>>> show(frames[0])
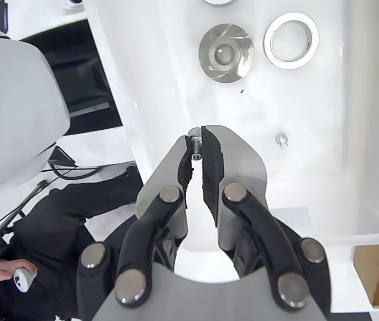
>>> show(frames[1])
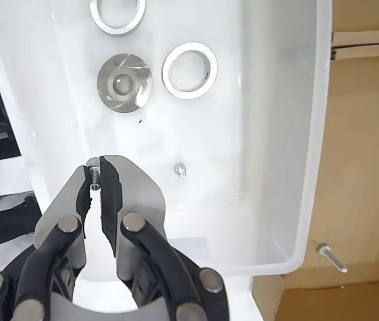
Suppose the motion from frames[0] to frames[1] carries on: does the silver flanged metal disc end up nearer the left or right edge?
left
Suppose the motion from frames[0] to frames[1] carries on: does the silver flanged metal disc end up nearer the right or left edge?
left
